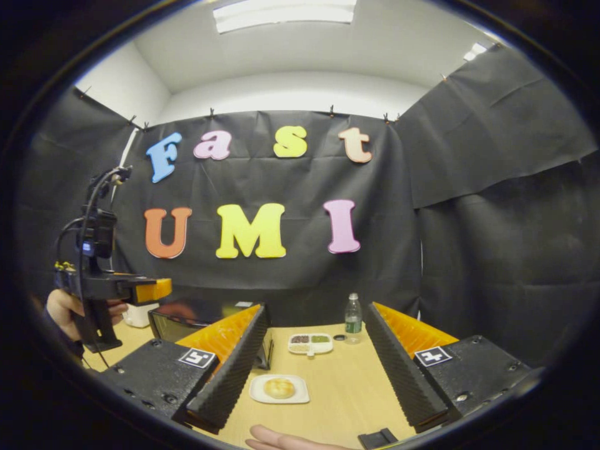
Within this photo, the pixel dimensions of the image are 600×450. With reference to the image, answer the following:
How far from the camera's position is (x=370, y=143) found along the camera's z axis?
113.9 centimetres

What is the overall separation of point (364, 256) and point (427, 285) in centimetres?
41.5

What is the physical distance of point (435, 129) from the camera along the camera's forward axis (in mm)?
776

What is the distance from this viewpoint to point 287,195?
1053 millimetres

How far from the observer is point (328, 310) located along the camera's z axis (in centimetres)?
92.5

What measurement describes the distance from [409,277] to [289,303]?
671 millimetres

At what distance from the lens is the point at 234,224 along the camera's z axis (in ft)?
3.262

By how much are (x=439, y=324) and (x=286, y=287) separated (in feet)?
2.747

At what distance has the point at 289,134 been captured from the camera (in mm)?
1123

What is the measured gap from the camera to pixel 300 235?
1005 mm

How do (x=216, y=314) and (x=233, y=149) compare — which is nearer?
(x=216, y=314)

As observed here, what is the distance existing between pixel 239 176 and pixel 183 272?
2.179 ft

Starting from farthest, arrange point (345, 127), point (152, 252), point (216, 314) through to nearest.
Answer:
point (345, 127) > point (152, 252) > point (216, 314)

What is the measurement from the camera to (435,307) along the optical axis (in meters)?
0.773

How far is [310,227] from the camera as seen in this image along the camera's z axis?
40.01 inches

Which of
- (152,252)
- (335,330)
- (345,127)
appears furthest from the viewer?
(345,127)

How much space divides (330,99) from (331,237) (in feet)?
3.972

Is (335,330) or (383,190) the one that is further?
(383,190)

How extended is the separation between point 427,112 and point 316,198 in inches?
35.96

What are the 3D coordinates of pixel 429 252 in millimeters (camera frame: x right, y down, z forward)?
(686, 166, 891)

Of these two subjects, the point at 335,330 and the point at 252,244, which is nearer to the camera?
the point at 335,330

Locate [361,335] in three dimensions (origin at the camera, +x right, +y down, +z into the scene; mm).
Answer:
(215, 455, 593)

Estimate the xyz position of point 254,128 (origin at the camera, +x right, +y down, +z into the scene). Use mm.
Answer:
(-303, -697, 1114)
